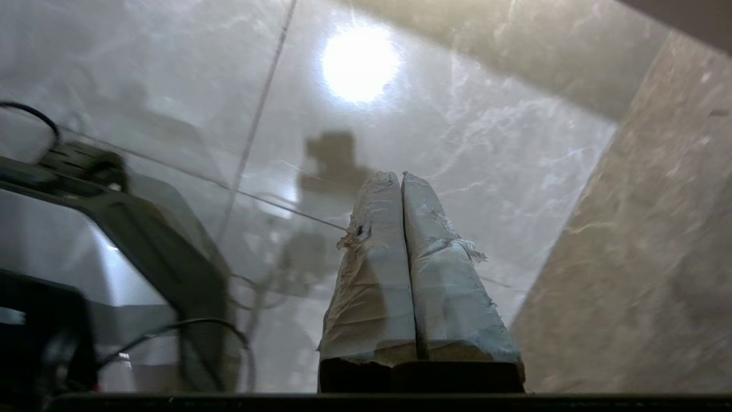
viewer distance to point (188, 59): 541 millimetres
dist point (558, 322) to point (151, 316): 580 millimetres
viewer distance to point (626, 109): 611 millimetres
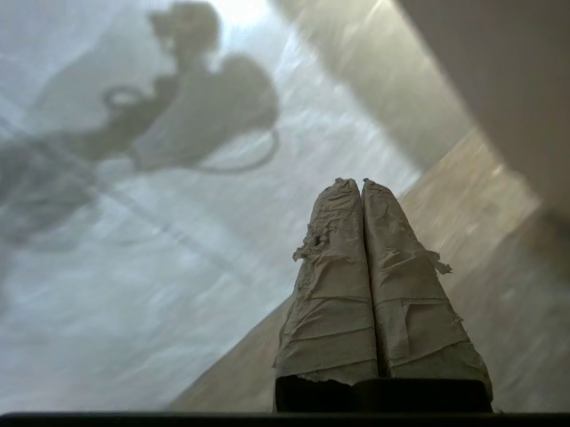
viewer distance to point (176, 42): 489 millimetres
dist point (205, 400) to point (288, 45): 588 millimetres
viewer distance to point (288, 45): 512 millimetres
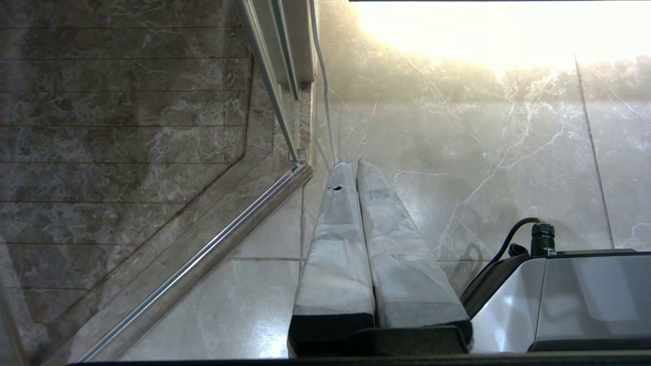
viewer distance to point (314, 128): 613 millimetres
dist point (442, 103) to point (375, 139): 158 millimetres
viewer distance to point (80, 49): 665 millimetres
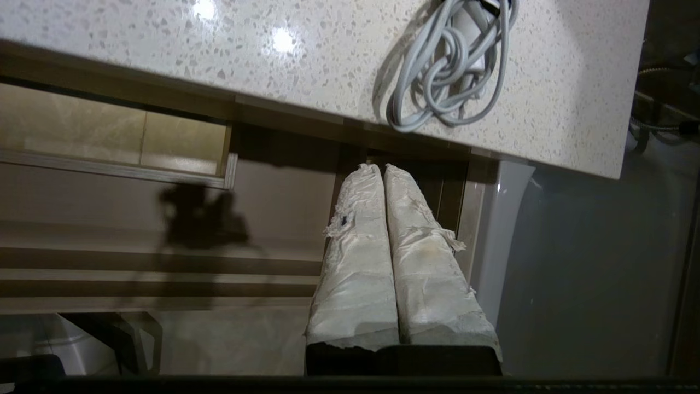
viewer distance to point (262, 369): 1077 millimetres
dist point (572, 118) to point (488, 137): 115 millimetres
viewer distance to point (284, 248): 803 millimetres
